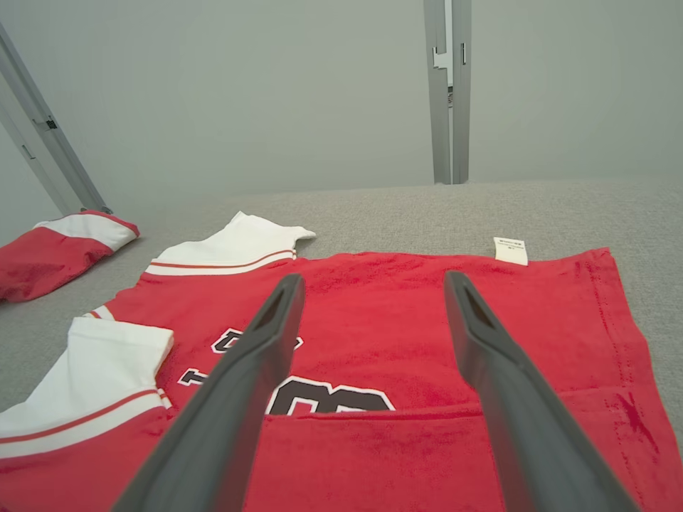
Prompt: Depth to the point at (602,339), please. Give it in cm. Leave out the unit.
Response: 21.1

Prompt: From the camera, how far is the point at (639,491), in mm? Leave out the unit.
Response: 150

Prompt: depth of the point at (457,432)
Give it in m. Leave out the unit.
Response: 0.188

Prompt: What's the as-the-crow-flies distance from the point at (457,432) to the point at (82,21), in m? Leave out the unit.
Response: 1.036

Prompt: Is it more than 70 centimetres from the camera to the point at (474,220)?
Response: No.

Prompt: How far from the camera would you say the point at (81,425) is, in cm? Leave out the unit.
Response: 22.9

